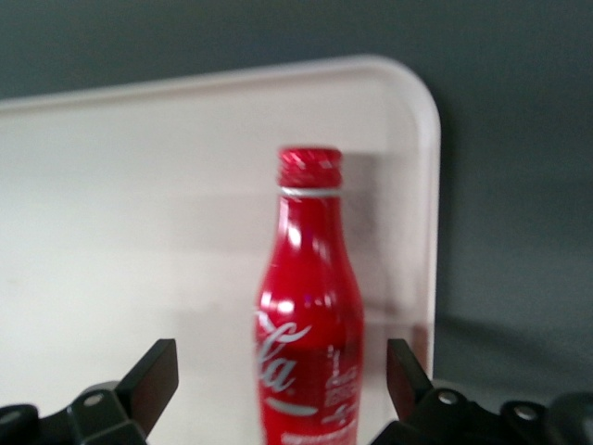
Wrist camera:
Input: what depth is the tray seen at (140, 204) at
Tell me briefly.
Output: Looks like 22.7 cm.
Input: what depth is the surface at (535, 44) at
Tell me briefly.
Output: Looks like 15.5 cm.
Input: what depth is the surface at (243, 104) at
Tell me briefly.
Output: Looks like 19.8 cm.
